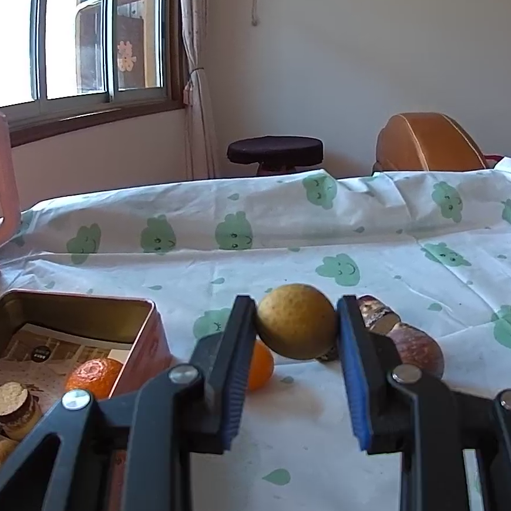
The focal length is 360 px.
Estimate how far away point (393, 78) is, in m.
2.354
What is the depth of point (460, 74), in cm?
226.1
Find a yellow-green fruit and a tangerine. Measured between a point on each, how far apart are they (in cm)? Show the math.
Yellow-green fruit: pixel (297, 323), depth: about 10.6 cm
Tangerine: pixel (98, 374), depth: about 17.0 cm
Offset across the image: about 12.9 cm
Depth offset = 17.0 - 10.6 = 6.4 cm
Straight-line distance = sqrt(offset across the image^2 + depth offset^2) = sqrt(12.9^2 + 6.4^2) = 14.4 cm
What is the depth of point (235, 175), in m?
2.503
